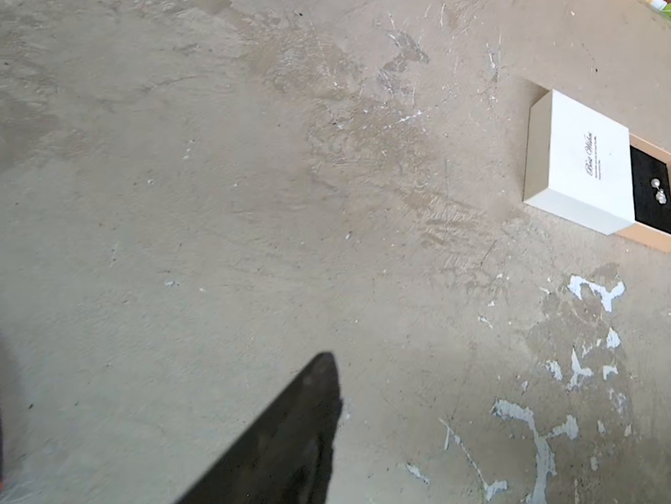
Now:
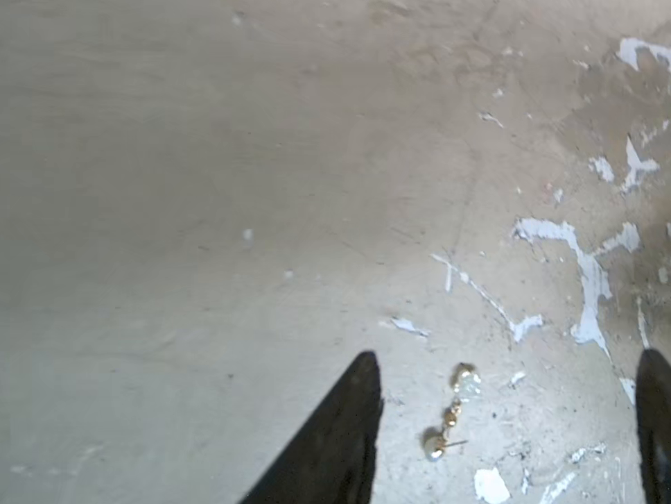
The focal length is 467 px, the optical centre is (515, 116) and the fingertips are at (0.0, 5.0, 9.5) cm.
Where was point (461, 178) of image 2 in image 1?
[462, 362]
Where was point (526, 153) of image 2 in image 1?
[505, 350]
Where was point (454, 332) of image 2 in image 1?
[446, 483]
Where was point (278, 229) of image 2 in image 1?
[348, 379]
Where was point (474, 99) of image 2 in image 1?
[476, 306]
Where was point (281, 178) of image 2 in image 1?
[354, 344]
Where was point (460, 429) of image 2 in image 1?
out of view
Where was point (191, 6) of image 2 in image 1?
[325, 225]
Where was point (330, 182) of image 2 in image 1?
[383, 352]
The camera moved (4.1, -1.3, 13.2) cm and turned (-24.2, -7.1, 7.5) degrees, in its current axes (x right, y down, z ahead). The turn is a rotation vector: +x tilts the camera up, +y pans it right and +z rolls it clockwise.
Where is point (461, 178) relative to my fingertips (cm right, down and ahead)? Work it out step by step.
Same point in image 1: (462, 362)
Lens distortion: small
Corrected for the turn = (462, 362) rotated by (24.2, 7.1, -7.5) degrees = (540, 146)
Parallax in x = 540 - 461 = 79 px
Pixels from centre = 540 - 515 = 25 px
Depth = (focal length * move right - pixels from centre * move ahead) / parallax = (467 * 4.1 - 25 * 13.2) / 79 = (1914.7 - 330) / 79 = 1584.7 / 79 = 20.1 cm
Right of the camera ~ -2.3 cm
Down from the camera ~ 2.5 cm
Offset = (right, down, depth) - fingertips = (-2.3, 2.5, 20.1) - (0.0, 5.0, 9.5) = (-2.3, -2.5, 10.6) cm
Between the fingers? no
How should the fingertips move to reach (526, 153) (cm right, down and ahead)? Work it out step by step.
Same point in image 1: (505, 350)
Lens distortion: small
Corrected for the turn = (505, 350) rotated by (24.2, 7.1, -7.5) degrees = (577, 133)
Parallax in x = 577 - 526 = 51 px
Pixels from centre = 577 - 515 = 62 px
Depth = (focal length * move right - pixels from centre * move ahead) / parallax = (467 * 4.1 - 62 * 13.2) / 51 = (1914.7 - 818.4) / 51 = 1096.3 / 51 = 21.5 cm
Right of the camera = (x - centre x) * depth / focal length = (526 - 515) * 21.5 / 467 = 0.5 cm
Down from the camera = (y - centre y) * depth / focal length = (153 - 116) * 21.5 / 467 = 1.7 cm
Offset = (right, down, depth) - fingertips = (0.5, 1.7, 21.5) - (0.0, 5.0, 9.5) = (0.5, -3.3, 12.0) cm
Between the fingers? no
